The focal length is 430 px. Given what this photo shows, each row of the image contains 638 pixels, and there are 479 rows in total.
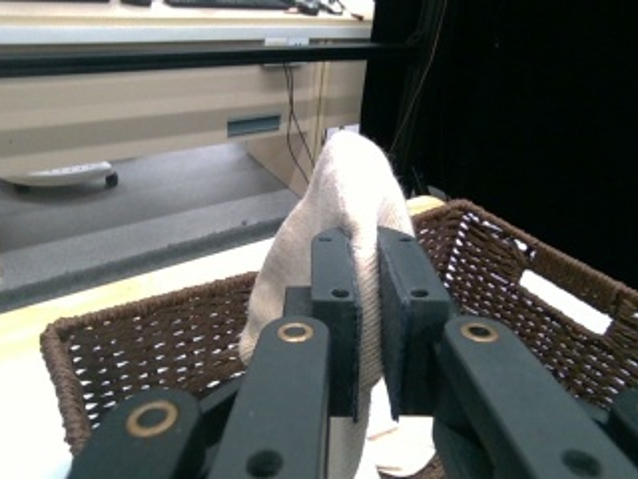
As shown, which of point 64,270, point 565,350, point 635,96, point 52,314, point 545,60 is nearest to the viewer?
point 565,350

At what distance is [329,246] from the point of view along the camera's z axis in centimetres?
9.9

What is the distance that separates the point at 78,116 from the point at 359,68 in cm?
105.0

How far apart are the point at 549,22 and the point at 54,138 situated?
1452 mm

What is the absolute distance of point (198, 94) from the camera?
1.432 metres

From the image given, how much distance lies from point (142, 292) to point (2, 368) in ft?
0.465

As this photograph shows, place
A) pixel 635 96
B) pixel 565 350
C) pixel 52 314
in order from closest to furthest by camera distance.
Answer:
1. pixel 565 350
2. pixel 52 314
3. pixel 635 96

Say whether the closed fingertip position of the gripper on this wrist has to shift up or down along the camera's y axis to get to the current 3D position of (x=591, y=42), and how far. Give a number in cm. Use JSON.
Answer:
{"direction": "up", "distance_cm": 51.9}

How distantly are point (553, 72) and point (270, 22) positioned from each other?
2.893 feet

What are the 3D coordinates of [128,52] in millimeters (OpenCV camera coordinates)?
(-444, -434, 999)

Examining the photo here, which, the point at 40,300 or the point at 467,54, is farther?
the point at 467,54

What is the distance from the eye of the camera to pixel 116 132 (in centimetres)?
135.1

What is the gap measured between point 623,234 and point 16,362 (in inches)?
53.35

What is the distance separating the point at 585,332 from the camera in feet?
1.199

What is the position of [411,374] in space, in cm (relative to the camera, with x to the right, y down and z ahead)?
(1.7, 2.5, 8.1)

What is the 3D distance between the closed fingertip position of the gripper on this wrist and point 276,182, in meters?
1.984

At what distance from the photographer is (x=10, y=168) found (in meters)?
1.234

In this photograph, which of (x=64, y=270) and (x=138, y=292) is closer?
(x=138, y=292)

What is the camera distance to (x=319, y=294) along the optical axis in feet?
0.266

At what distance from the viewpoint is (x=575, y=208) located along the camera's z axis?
1259 millimetres

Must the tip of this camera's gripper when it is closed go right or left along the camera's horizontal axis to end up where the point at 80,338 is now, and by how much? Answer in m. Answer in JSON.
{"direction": "left", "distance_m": 0.156}

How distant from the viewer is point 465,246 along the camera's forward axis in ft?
1.474

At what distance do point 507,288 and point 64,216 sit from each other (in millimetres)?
1723

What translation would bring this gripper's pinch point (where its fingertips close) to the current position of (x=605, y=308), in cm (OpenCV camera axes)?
(22.4, 4.8, 23.7)

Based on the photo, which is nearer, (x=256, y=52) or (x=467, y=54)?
(x=256, y=52)

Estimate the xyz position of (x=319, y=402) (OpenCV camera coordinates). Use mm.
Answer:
(0, 21, 56)

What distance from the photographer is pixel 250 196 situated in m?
1.934
